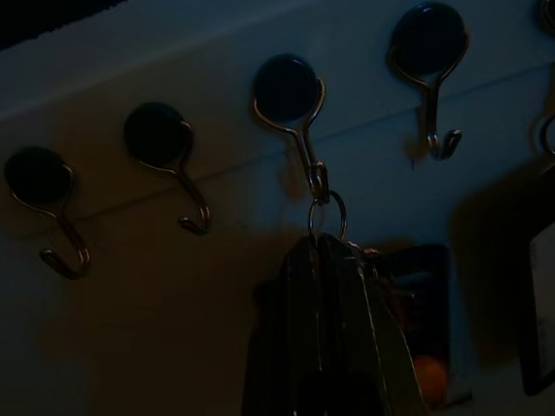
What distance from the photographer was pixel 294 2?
0.332 ft

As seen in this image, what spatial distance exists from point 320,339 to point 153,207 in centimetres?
7.7

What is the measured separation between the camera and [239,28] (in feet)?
0.340

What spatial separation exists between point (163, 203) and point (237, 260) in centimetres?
3.2

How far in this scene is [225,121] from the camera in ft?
0.376

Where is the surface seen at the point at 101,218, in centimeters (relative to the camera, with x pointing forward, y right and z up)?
(12.8, -5.6, -0.3)

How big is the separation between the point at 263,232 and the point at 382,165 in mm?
45

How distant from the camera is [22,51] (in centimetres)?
10.6

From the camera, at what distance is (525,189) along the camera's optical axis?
0.126 meters

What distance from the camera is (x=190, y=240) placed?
13.4 centimetres

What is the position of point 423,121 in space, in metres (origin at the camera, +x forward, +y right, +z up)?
(0.118, 0.044, 0.026)

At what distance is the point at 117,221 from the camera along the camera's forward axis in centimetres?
12.9

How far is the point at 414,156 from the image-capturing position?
124 mm

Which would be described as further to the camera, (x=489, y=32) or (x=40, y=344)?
(x=40, y=344)

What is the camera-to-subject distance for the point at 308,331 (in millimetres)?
72

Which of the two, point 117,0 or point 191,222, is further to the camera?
point 191,222

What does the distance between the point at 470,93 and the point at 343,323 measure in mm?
83

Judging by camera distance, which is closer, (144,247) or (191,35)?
(191,35)

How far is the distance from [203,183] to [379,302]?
2.68 inches

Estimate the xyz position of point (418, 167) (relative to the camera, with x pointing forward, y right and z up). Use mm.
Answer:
(126, 45, 13)

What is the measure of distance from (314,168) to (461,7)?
0.192ft
